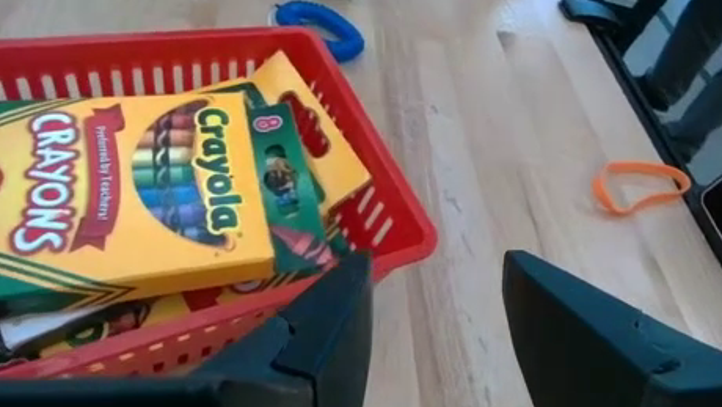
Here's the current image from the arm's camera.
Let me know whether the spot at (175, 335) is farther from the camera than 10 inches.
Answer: Nope.
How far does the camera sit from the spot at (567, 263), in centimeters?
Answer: 24
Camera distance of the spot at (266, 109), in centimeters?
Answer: 19
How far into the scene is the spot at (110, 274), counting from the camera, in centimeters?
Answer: 14
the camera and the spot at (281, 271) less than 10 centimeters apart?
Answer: Nope.
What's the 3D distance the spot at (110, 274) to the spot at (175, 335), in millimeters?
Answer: 27
